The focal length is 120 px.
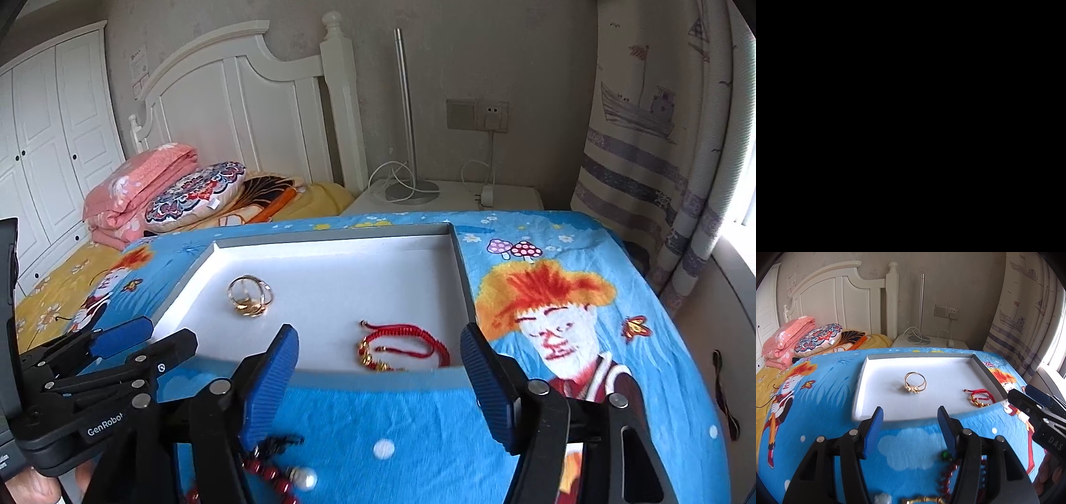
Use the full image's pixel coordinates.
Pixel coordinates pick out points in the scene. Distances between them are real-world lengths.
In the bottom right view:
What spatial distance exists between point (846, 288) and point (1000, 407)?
3.528 feet

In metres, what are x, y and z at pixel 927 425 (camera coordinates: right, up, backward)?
(0.026, -0.070, -0.171)

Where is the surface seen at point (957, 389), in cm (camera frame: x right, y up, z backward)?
(9.8, -2.1, -23.3)

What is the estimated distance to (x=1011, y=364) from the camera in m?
0.499

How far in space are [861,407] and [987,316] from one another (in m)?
0.969

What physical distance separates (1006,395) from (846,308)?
1.046m

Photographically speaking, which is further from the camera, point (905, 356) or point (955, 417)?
point (905, 356)

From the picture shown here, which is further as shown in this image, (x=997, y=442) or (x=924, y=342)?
(x=924, y=342)

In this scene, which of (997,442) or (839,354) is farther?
(839,354)

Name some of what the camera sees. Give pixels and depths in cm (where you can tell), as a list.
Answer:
- folded pink blanket (787, 337)
- white-lined grey tray (986, 372): 25.4 cm
- gold bangle (916, 382)
- white nightstand (930, 343): 74.0 cm
- curtain (1027, 320)
- dark red bead bracelet (947, 477)

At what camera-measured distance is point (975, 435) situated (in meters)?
0.067

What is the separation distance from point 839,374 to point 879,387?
111 mm

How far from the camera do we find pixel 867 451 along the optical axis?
66 mm

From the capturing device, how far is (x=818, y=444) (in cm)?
5.4

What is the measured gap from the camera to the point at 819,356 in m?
0.298

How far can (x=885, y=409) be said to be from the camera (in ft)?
0.622

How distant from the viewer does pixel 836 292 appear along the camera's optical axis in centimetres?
61.3

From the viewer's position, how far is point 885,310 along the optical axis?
2.377 feet
